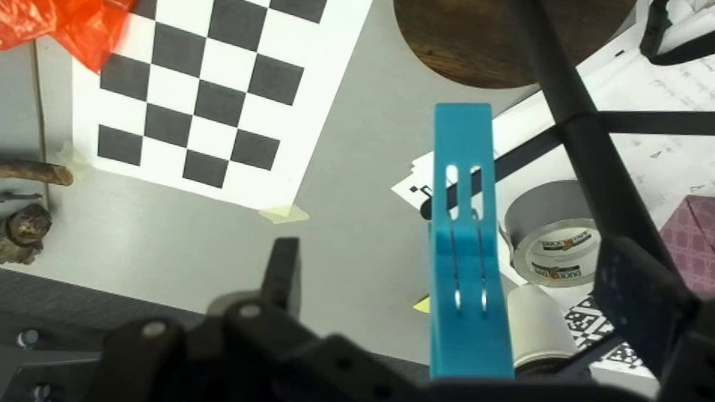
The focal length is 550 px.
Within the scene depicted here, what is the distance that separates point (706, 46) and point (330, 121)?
287 mm

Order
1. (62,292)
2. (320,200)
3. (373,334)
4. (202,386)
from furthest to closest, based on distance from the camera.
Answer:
(62,292) → (373,334) → (320,200) → (202,386)

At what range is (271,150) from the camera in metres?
0.507

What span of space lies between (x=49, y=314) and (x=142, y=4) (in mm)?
2125

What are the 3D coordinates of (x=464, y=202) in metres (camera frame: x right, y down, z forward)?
(0.038, 0.000, 0.200)

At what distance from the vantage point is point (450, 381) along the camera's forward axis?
0.100m

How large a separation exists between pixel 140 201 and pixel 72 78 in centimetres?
14.8

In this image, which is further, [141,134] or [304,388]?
[141,134]

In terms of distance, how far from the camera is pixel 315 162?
0.515 m

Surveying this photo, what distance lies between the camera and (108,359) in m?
0.099

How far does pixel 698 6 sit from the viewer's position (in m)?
0.387

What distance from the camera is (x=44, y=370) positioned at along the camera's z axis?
2.428 m

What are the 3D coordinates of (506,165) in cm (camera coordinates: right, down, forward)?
(6.8, -1.6, 25.4)

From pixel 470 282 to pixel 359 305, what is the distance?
0.506 metres

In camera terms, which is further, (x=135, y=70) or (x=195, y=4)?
(x=135, y=70)

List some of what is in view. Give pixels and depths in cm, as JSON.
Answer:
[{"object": "black pole", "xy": [607, 177], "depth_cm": 21.8}, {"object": "checker sheet", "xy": [225, 65], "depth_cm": 44.5}, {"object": "table", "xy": [375, 177], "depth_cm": 52.6}, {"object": "peg", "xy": [469, 252], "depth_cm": 18.9}, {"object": "side rod", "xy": [527, 153], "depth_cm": 25.5}]

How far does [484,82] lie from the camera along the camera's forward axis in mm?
429

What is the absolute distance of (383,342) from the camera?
73.7cm
